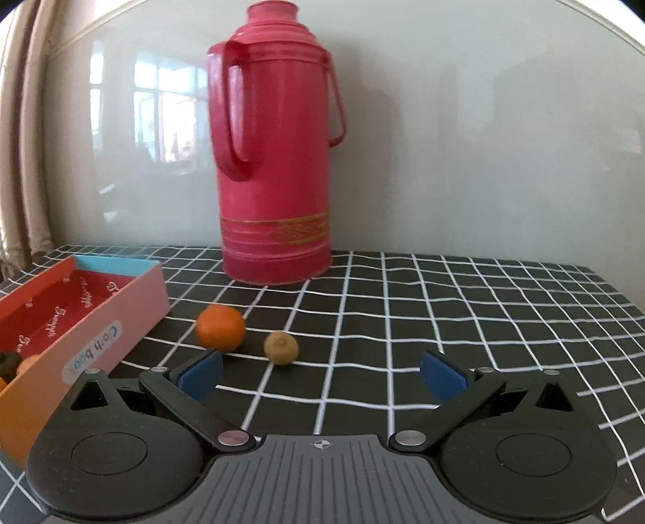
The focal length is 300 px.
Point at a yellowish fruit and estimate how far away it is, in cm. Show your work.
Pixel: (281, 346)
Edge pixels: (264, 348), (298, 348)
Apparent span = 298 - 264 = 34 px
Physical span ~ 2.6 cm
Distance from the camera = focal length * physical span / apparent span = 300 * 2.6 / 34 = 22.9 cm
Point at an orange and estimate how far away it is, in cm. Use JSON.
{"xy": [220, 328], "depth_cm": 22.8}
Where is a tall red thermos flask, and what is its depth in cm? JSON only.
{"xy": [272, 75], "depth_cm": 26.4}
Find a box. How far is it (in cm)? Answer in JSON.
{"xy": [95, 313], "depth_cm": 18.7}
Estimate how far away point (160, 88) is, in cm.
41.7
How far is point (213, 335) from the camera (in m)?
0.226
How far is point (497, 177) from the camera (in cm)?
40.2
